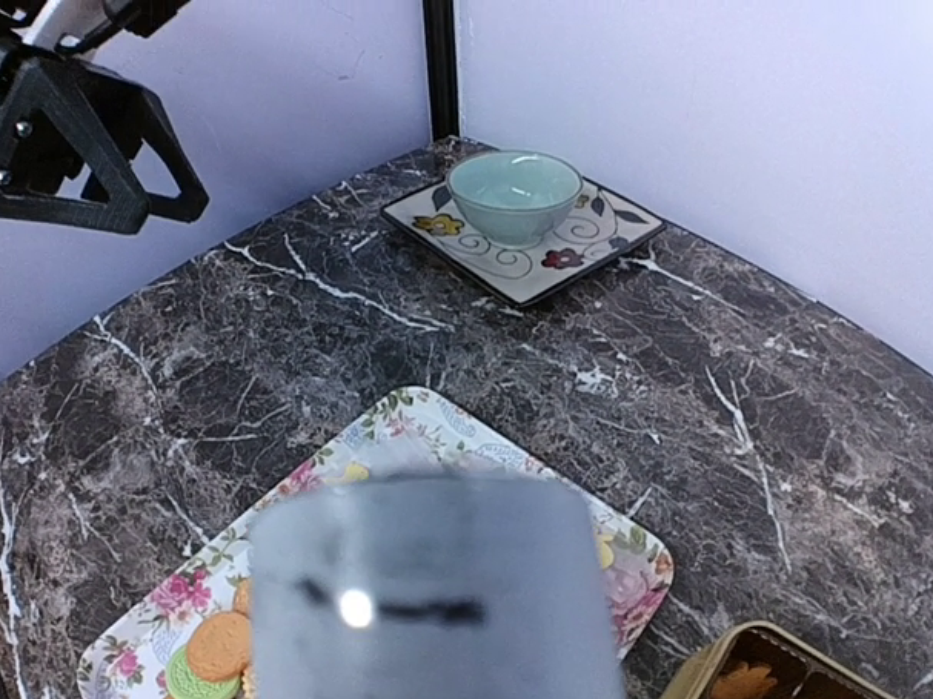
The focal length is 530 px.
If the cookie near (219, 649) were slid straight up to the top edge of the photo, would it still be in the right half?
no
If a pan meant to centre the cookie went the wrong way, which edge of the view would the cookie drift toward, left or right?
left
